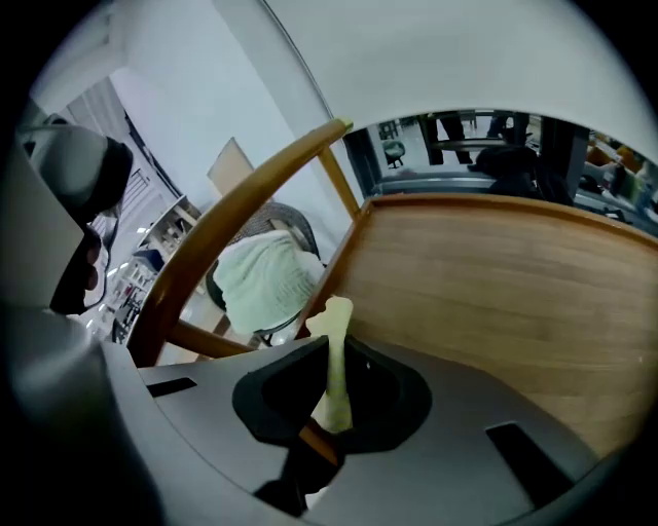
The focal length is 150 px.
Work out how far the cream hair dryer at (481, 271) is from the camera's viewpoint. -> No cream hair dryer in view, so I can't say.
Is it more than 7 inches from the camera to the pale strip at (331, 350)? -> no
